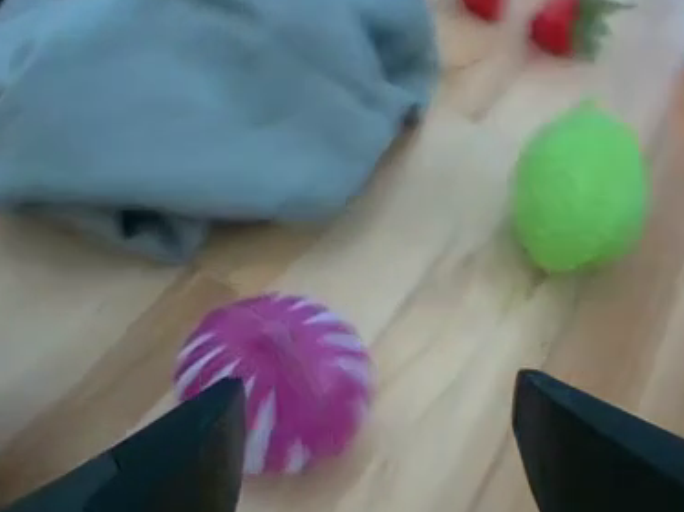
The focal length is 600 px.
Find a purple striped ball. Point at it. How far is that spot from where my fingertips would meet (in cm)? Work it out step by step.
Where the fingertips would meet: at (377, 400), depth: about 11.0 cm
Purple striped ball: at (277, 377), depth: about 15.1 cm
Ahead = object depth - fingertip depth = 15.1 - 11.0 = 4.1 cm
Right of the fingertips: about -2.2 cm
Down from the fingertips: about 0.1 cm
Straight-line distance = sqrt(ahead^2 + right^2 + down^2) = sqrt(4.1^2 + (-2.2)^2 + 0.1^2) = 4.7 cm
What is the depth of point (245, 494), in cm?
17.3
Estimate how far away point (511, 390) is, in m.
0.20
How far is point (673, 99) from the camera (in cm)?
31.4
